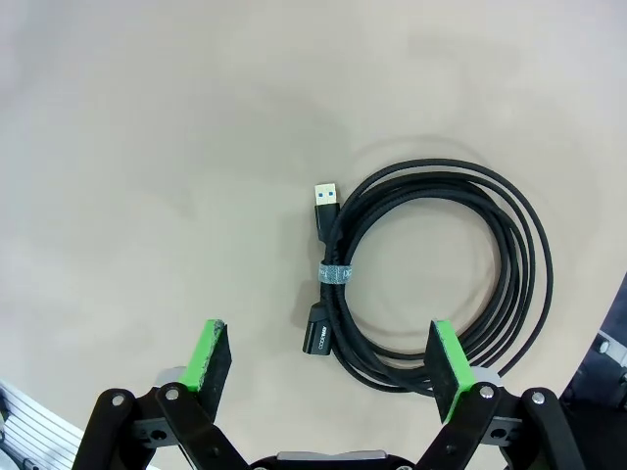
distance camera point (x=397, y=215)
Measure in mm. Approximately 218 millimeters
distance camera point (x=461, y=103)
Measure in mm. Approximately 204 millimeters
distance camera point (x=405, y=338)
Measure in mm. Approximately 235 millimeters
